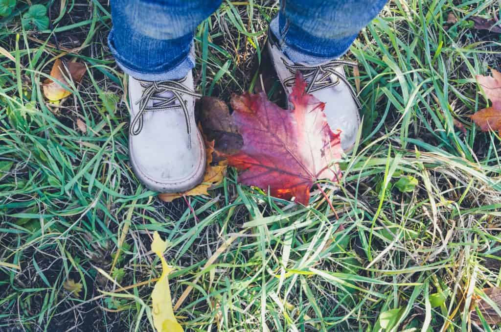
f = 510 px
Set the gripper width for the white leather shoe near (x=166, y=135): how wide is it, in mm? Number only.
74
Give me the width of the red maple leaf near (x=284, y=144), please. In mm, please. Number only.
114
Please tell me the depth of the red maple leaf near (x=284, y=144) as seen from the camera. In mm, please. Number only.
499
